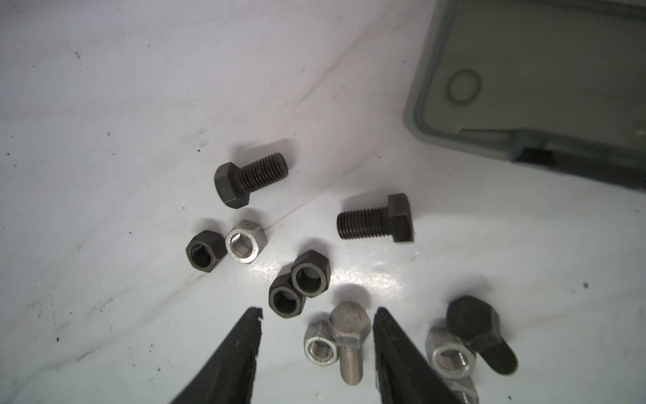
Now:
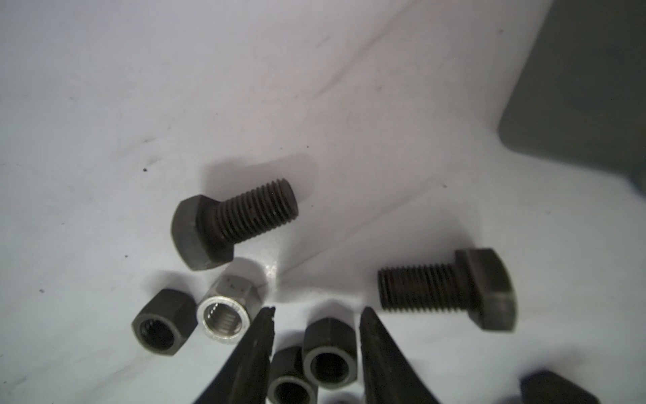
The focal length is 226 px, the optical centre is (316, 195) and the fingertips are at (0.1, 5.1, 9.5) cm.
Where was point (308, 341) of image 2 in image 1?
[295, 263]
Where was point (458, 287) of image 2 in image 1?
[381, 218]
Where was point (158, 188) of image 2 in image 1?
[206, 162]
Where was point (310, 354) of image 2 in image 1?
[295, 269]
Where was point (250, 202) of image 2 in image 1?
[258, 165]
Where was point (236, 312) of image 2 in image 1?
[250, 241]
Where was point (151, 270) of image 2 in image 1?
[198, 217]
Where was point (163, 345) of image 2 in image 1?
[203, 265]
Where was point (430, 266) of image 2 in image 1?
[371, 209]
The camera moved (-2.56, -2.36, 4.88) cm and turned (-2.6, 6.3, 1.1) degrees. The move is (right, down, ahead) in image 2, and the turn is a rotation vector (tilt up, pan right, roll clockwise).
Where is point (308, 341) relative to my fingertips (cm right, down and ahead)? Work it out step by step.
Match in image 1: (295, 263)
Lens distortion: small
Corrected for the turn = (295, 263) rotated by (2.6, -6.3, -1.1) degrees = (271, 254)
Disparity in y = 254 - 341 = -87 px
Pixels from centre = 254 - 195 = 59 px
Depth = (focal length * move down - pixels from centre * move ahead) / disparity = (226 * (-2.36) - 59 * 4.88) / (-87) = (-533.36 - 287.92) / (-87) = -821.28 / (-87) = 9.4 cm
Right of the camera: about -0.3 cm
Down from the camera: about 5.7 cm
Offset = (right, down, depth) - fingertips = (-0.3, 5.7, 9.4) - (0.1, 5.1, 9.5) = (-0.4, 0.6, -0.1) cm
Between the fingers? yes
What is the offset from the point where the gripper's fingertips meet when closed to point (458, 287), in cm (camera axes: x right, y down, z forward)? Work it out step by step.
Match in image 1: (381, 218)
Lens distortion: small
Corrected for the turn = (381, 218) rotated by (2.6, -6.3, -1.1) degrees = (355, 206)
Disparity in x = 355 - 458 = -103 px
Pixels from centre = 355 - 316 = 39 px
Depth = (focal length * move right - pixels from centre * move ahead) / disparity = (226 * (-2.56) - 39 * 4.88) / (-103) = (-578.56 - 190.32) / (-103) = -768.88 / (-103) = 7.5 cm
Right of the camera: about 4.7 cm
Down from the camera: about 2.8 cm
Offset = (right, down, depth) - fingertips = (4.7, 2.8, 7.5) - (0.1, 5.1, 9.5) = (4.6, -2.3, -2.0) cm
Between the fingers? no
